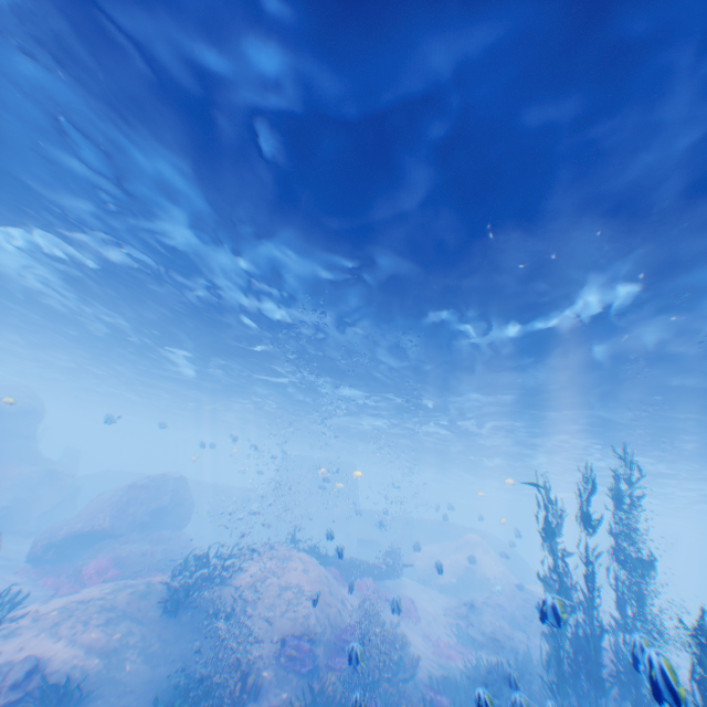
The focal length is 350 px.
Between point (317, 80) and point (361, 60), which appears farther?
point (317, 80)

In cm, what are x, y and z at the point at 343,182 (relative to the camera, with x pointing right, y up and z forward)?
(-25, 407, 843)

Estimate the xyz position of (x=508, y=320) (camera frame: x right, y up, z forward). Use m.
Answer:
(5.46, 1.15, 12.45)

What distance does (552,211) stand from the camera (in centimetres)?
811

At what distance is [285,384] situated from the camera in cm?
2438

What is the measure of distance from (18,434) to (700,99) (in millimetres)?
42284

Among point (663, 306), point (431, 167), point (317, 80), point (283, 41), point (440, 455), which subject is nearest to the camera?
point (283, 41)

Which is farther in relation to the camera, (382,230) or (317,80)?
(382,230)

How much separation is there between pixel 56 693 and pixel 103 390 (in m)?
36.5

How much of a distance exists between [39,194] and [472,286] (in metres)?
13.6

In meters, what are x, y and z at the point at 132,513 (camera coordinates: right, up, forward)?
(-13.10, -9.44, 20.91)

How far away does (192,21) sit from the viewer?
601 cm

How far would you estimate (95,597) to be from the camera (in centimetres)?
1141

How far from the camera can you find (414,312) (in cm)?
1302

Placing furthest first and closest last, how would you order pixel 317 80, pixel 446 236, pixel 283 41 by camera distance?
pixel 446 236 → pixel 317 80 → pixel 283 41

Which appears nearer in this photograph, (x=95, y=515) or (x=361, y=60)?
(x=361, y=60)

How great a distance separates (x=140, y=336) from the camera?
2072 centimetres

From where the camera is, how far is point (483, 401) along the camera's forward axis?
20.3m

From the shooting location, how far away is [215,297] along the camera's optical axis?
14.8 meters

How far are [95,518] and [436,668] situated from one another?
62.3 feet

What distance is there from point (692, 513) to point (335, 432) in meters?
43.9

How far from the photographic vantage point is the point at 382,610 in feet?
60.0

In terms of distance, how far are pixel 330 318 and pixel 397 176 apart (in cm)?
736
